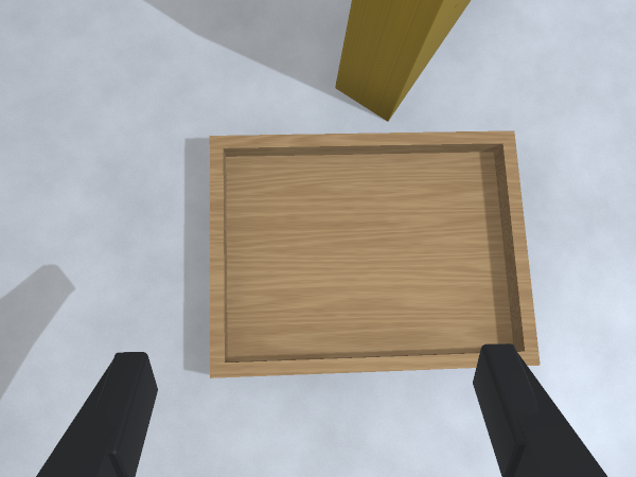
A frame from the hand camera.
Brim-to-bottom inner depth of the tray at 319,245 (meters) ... 0.016m
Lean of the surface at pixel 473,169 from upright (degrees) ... 90°
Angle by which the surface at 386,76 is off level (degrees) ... 90°
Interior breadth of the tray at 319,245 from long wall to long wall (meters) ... 0.134m
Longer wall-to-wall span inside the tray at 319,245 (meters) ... 0.183m
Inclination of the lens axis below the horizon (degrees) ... 78°
